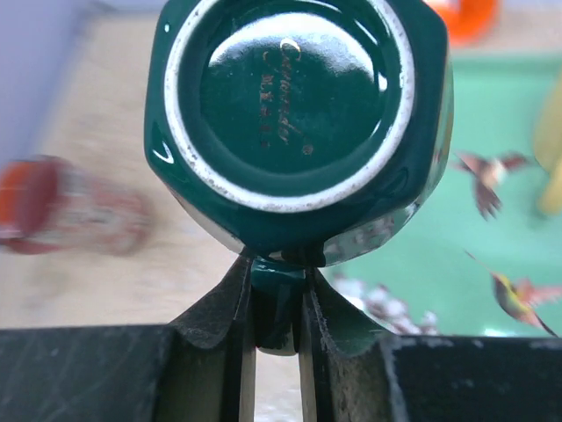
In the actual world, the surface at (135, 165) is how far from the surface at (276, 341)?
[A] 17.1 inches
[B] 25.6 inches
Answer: A
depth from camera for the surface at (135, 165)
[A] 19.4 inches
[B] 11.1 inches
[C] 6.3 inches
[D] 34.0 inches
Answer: A
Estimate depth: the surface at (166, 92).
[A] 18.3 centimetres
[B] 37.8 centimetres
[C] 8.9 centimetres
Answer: C
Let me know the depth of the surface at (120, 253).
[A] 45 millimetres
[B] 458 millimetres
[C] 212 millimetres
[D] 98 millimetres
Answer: B
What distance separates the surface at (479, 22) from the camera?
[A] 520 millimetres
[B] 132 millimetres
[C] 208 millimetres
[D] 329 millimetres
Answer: D
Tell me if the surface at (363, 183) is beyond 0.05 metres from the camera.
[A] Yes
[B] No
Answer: A
